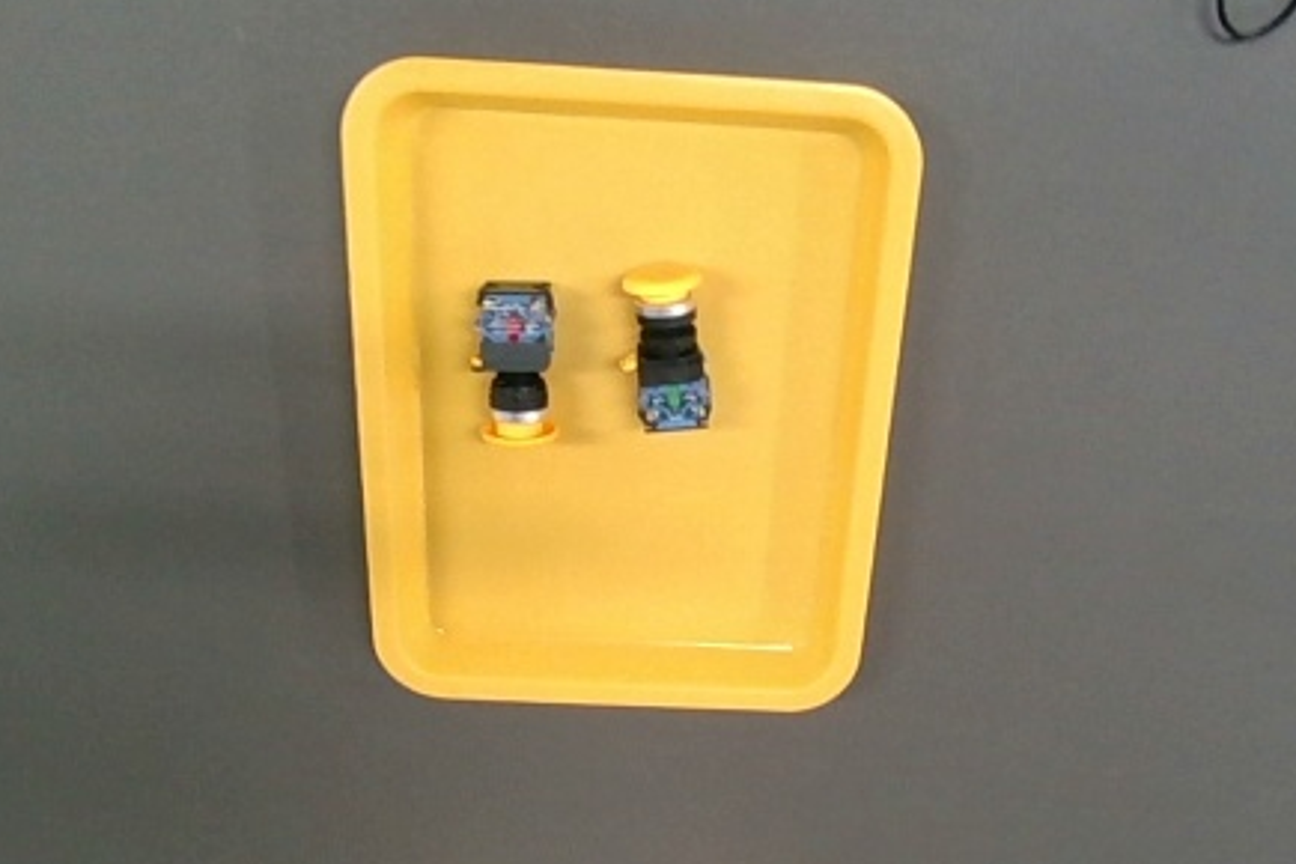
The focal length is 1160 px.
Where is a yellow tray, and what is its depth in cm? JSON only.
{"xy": [615, 561], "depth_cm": 64.0}
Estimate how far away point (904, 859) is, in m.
0.727
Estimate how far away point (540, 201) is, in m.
0.562
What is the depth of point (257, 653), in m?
0.658
